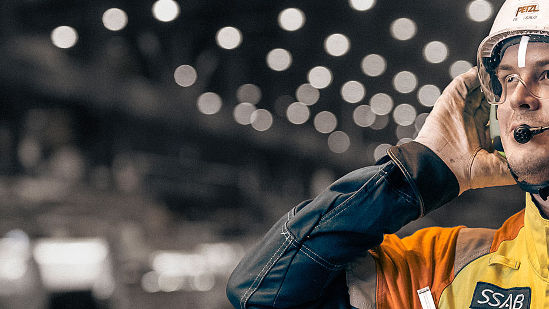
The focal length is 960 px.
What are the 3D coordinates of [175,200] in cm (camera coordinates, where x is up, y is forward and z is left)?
(-103, 2146, 222)

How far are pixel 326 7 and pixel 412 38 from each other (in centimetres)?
222

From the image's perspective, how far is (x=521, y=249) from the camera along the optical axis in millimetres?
1835

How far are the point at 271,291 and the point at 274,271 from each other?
4 centimetres

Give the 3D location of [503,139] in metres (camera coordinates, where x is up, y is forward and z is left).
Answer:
(0.03, 1.78, -0.42)

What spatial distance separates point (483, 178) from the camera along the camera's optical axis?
185cm

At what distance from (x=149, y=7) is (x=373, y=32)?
12.8 feet

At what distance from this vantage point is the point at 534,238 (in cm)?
178

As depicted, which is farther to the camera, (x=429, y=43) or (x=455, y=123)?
(x=429, y=43)

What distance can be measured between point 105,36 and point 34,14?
1.74 meters

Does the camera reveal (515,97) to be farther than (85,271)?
No

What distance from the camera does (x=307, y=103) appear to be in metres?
25.1

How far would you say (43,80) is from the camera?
50.2 ft

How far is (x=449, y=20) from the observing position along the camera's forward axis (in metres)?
15.7

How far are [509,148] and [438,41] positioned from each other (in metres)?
15.4

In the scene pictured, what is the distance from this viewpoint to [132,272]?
754 inches

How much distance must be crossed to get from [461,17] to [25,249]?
766 centimetres

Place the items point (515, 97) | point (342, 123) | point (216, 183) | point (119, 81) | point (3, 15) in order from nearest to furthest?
point (515, 97) < point (3, 15) < point (119, 81) < point (216, 183) < point (342, 123)

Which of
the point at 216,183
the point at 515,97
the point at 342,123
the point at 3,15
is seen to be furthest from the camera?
the point at 342,123

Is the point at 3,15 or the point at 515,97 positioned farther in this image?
the point at 3,15

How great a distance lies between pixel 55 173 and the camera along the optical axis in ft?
56.3

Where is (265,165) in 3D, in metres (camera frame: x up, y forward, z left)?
(-0.30, 27.64, 0.28)

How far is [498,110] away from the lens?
5.90ft
